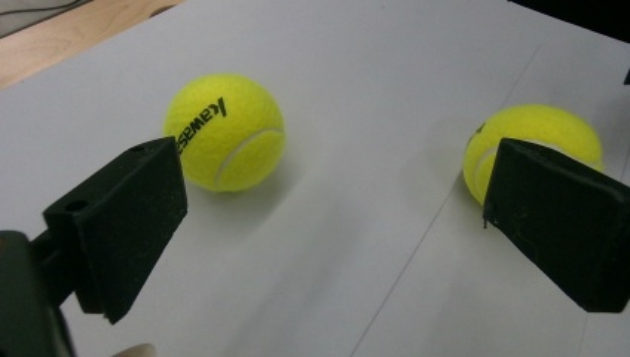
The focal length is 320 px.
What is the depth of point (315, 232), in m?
0.190
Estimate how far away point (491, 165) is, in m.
0.173
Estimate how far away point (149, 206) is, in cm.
7.7
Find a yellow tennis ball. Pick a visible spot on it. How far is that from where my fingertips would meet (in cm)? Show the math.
Where the fingertips would meet: at (328, 164), depth ≈ 10.8 cm
Yellow tennis ball: at (223, 122), depth ≈ 15.2 cm
Ahead = object depth - fingertip depth = 15.2 - 10.8 = 4.4 cm
Right of the fingertips ≈ -4.8 cm
Down from the fingertips ≈ -2.2 cm
Straight-line distance = sqrt(ahead^2 + right^2 + down^2) = sqrt(4.4^2 + (-4.8)^2 + (-2.2)^2) = 6.9 cm
